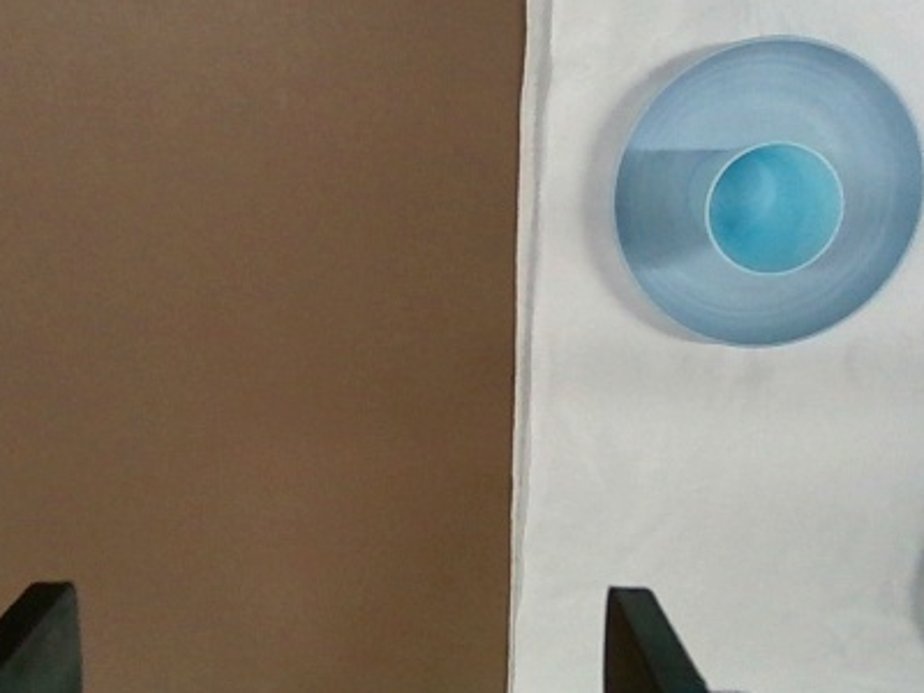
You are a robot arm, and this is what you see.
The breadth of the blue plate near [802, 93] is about 199 mm.
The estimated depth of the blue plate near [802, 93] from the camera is 566 mm.
